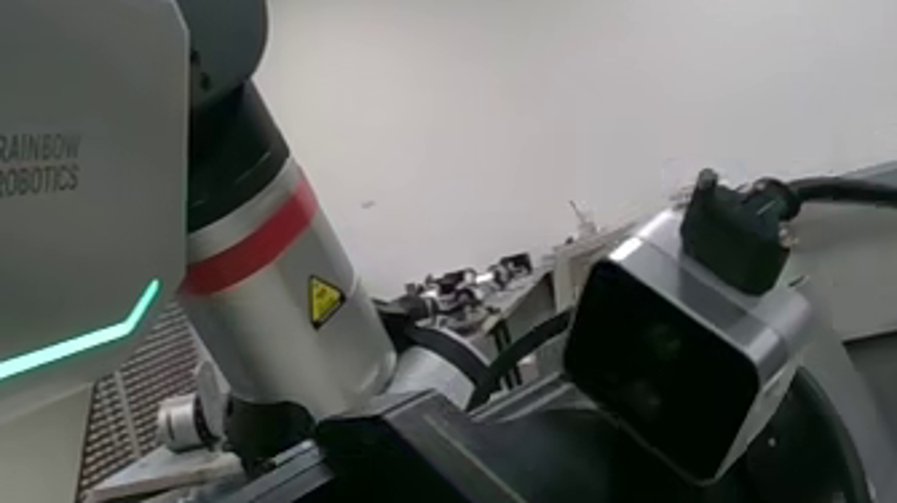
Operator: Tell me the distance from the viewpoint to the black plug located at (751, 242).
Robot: Roughly 206 mm.
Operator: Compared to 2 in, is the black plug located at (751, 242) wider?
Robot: nope
